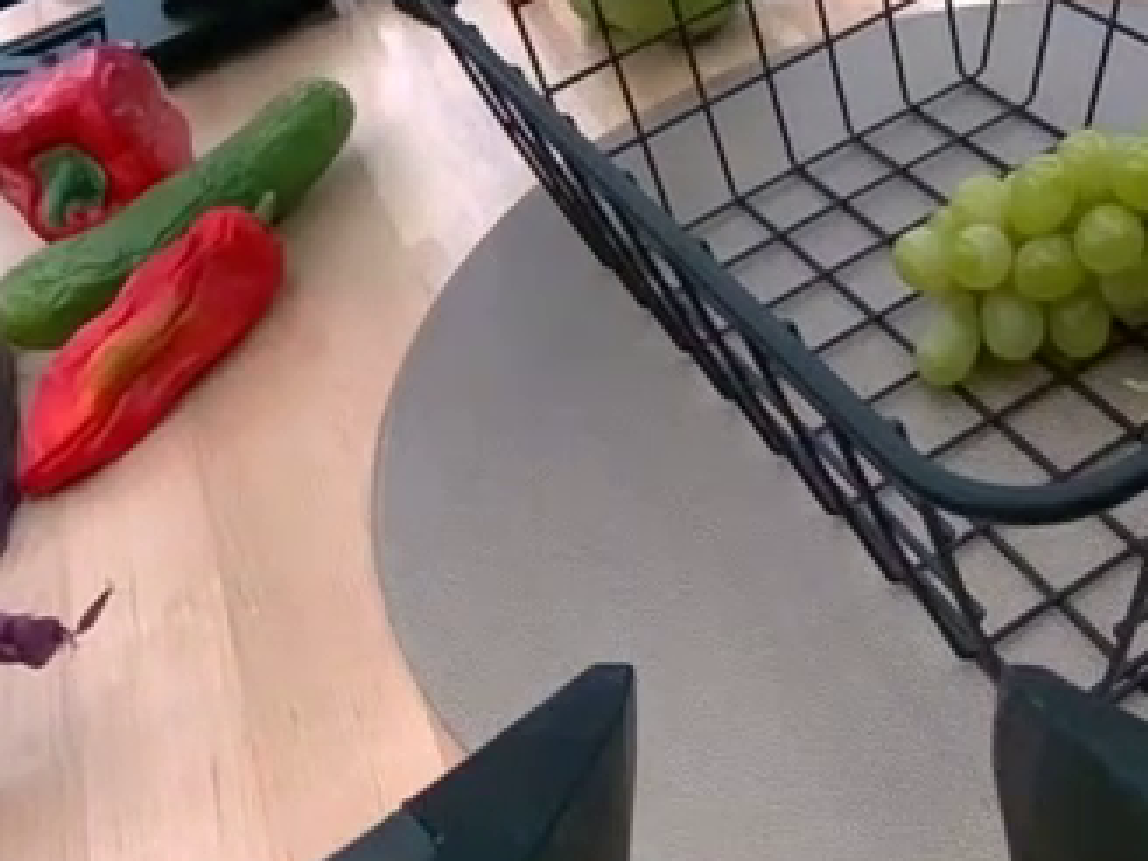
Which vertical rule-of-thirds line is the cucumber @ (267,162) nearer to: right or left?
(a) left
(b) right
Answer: (a)
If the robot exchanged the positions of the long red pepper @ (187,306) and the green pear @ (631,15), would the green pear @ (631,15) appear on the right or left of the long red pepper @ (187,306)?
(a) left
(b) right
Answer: (a)
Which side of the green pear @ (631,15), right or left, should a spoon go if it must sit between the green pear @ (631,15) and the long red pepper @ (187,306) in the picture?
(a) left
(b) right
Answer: (a)
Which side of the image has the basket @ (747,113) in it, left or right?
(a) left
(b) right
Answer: (b)
